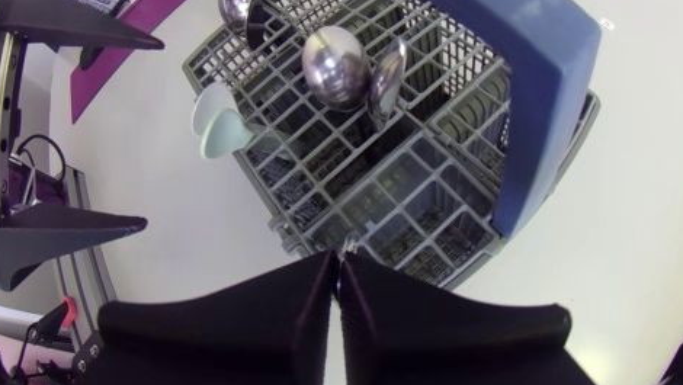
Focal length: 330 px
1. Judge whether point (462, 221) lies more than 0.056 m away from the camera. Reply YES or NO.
YES
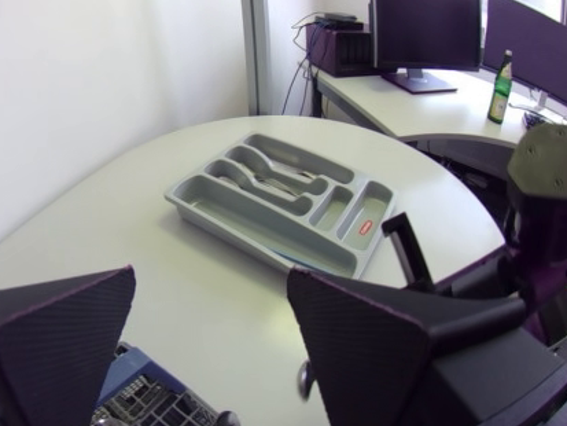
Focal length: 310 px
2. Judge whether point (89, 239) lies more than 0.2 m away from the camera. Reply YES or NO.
YES
